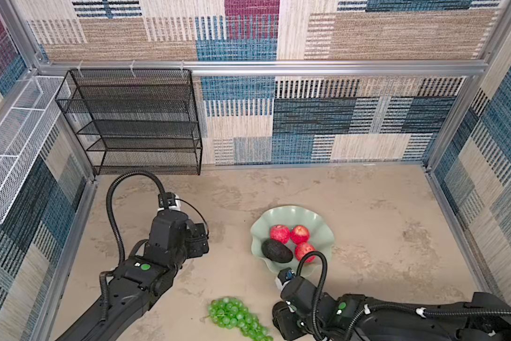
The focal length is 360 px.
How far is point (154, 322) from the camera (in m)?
0.90
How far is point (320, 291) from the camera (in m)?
0.68
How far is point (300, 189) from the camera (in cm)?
118.2
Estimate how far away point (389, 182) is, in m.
1.20
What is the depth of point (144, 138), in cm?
117.3
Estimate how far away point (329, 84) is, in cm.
104.7
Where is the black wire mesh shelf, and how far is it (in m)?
(126, 121), 1.121 m
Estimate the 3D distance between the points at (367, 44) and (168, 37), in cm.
52.3
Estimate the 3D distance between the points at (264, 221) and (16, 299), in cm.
65.5
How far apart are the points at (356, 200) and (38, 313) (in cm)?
98.0
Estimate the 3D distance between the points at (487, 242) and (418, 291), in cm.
25.7
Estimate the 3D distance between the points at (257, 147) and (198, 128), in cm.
22.4
